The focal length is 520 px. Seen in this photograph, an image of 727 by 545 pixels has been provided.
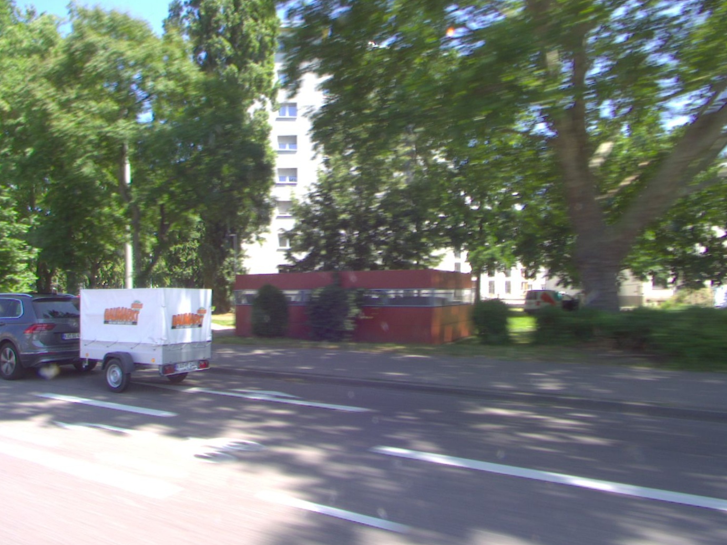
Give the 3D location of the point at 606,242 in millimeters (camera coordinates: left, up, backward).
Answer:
(-5830, 677, -13253)

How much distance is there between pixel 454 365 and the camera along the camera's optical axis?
10.7 metres

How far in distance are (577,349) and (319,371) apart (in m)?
6.05

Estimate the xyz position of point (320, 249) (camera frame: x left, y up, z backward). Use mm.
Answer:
(2053, 998, -24026)

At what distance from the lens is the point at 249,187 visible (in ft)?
64.2

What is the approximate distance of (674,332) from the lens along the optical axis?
10.4 meters

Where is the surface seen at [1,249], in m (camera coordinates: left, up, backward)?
(17.05, 1.08, -22.74)

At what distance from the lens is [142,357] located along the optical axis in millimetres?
7937

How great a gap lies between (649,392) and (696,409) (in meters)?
1.07

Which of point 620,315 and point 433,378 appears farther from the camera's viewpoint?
point 620,315

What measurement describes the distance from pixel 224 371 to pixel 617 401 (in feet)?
22.9

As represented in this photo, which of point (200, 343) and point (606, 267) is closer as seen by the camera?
point (200, 343)

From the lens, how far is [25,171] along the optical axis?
1709 centimetres

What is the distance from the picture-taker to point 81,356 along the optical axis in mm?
9346

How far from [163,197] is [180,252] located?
58.4 metres

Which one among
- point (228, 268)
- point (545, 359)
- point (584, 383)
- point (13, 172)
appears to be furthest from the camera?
point (228, 268)

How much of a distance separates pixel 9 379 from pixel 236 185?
11.9m

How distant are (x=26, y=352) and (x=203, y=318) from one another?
12.3 feet

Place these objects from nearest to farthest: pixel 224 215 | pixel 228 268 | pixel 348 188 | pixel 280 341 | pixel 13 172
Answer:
pixel 280 341
pixel 13 172
pixel 224 215
pixel 348 188
pixel 228 268

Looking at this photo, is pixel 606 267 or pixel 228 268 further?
pixel 228 268

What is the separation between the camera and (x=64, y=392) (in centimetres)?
786

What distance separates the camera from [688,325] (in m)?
10.3

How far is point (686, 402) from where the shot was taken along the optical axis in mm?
7471
